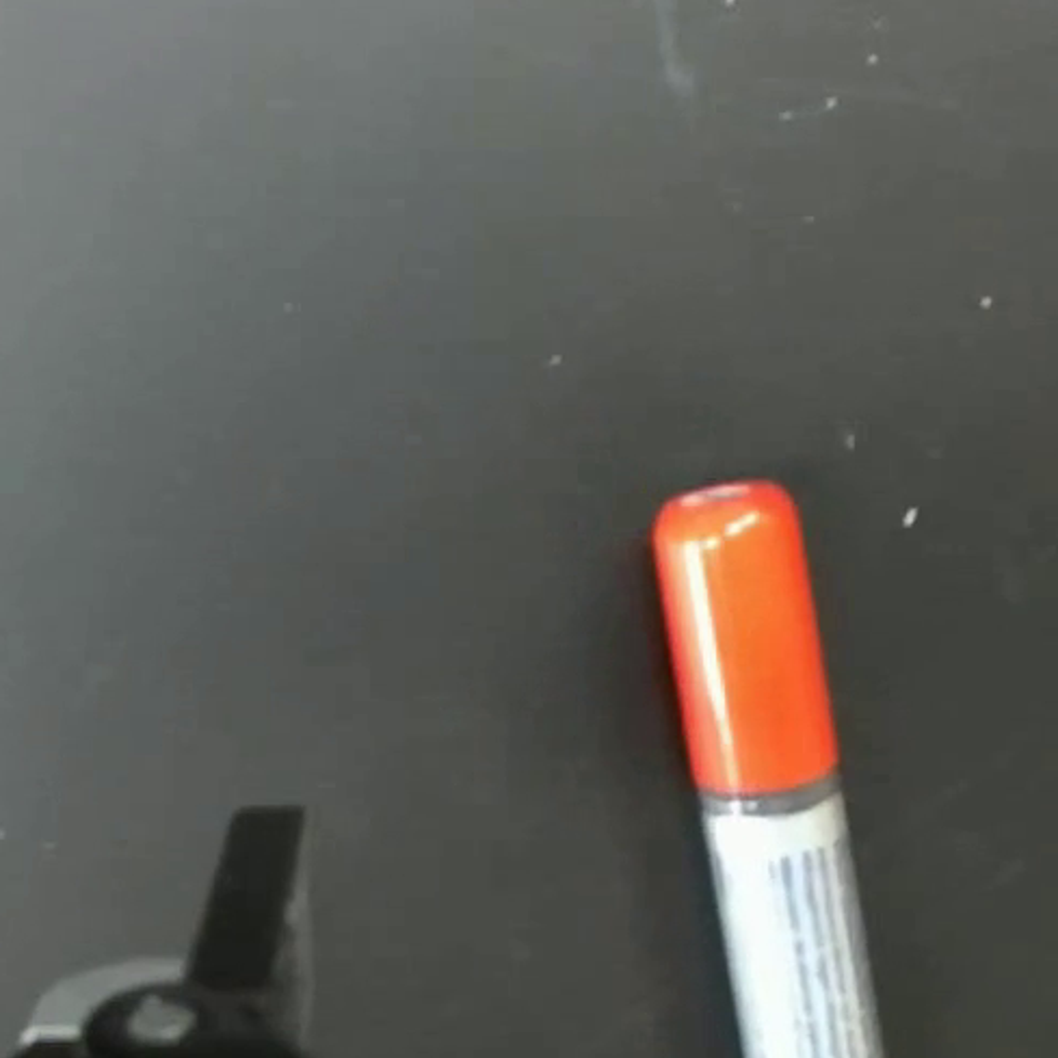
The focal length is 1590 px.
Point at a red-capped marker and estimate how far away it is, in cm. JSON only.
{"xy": [723, 535], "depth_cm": 19.2}
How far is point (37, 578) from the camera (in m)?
0.197
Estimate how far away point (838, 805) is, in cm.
20.3
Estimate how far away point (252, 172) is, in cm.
18.9
